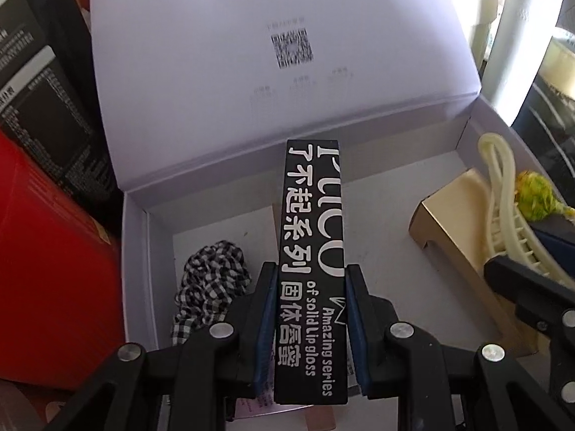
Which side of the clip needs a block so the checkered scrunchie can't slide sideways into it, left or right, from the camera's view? left
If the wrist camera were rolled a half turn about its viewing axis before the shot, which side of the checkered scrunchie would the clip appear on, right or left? left
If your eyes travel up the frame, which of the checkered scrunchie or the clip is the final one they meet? the clip
